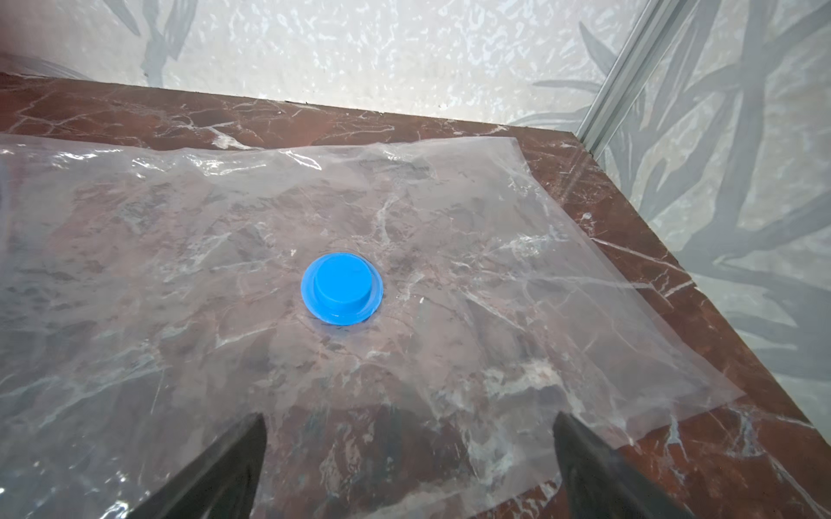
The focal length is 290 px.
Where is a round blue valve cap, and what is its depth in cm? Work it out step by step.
Position in the image: (342, 287)
Edge pixels: (301, 289), (382, 289)
Size in pixels = 382 - 301 = 81 px
Physical size ≈ 5.3 cm
Depth = focal length * physical size / size in pixels = 290 * 5.3 / 81 = 19.0 cm
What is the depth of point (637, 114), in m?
0.38
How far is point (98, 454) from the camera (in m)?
0.13
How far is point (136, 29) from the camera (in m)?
0.34
